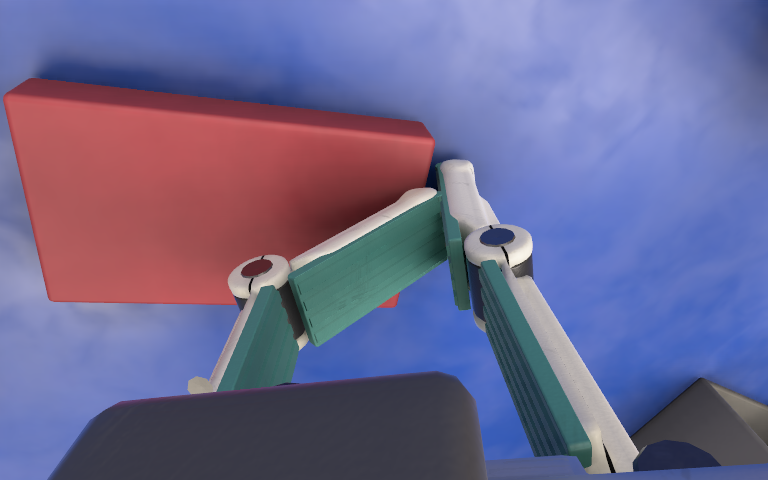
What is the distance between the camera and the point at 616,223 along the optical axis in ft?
0.69

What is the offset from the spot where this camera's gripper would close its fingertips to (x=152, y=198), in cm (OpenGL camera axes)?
(-7.9, 0.5, 2.3)

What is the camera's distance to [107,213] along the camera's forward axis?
0.490 ft

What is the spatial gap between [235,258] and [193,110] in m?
0.05

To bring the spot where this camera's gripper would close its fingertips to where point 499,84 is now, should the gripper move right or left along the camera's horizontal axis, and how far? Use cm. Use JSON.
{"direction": "right", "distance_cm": 3.1}

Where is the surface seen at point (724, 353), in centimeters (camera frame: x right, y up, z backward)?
(19.2, -6.4, -27.8)

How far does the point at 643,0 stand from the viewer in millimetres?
162

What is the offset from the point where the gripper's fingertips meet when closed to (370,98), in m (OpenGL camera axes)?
(-0.013, 0.039, 0.009)

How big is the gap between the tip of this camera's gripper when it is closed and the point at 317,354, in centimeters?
8.6

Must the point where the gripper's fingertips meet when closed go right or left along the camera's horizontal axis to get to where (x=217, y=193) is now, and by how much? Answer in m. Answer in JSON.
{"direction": "left", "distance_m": 0.060}

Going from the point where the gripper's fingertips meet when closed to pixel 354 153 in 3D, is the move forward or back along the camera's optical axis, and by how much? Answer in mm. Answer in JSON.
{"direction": "back", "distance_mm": 19}

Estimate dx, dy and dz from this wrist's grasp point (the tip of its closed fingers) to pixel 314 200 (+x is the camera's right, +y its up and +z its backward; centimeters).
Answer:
(-3.1, 0.5, 1.3)

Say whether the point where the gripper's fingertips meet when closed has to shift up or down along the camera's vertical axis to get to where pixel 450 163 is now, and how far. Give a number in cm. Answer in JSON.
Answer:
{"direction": "up", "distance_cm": 1.9}

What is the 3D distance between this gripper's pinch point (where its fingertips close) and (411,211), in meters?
0.02

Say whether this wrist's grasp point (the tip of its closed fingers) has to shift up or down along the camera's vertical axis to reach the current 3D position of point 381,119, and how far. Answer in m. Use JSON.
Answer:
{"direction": "up", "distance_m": 0.032}

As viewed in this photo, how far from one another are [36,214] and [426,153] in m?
0.12

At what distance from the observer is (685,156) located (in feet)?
0.65

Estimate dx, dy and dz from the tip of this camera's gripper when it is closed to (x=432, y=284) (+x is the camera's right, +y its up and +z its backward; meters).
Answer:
(0.012, -0.027, -0.039)

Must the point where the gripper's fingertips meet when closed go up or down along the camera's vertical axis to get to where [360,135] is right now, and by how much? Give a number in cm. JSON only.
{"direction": "up", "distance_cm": 2.4}

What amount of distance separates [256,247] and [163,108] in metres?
0.05
